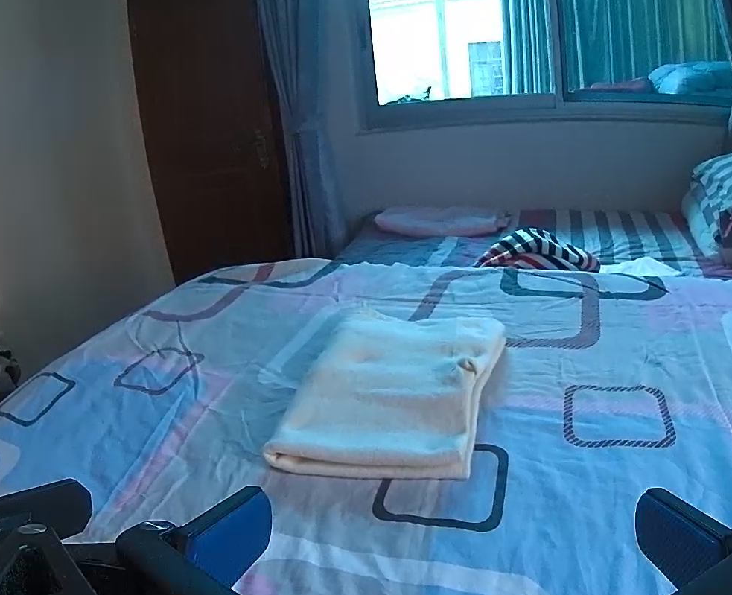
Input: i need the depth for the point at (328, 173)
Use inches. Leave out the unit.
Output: 98.0
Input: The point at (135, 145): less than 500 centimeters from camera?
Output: Yes.
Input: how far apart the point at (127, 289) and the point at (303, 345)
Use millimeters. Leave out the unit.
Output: 2423
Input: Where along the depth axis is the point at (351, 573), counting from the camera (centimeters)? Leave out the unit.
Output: 37.0
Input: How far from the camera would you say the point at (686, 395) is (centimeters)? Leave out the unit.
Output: 50.3
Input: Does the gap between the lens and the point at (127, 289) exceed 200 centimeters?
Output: Yes.
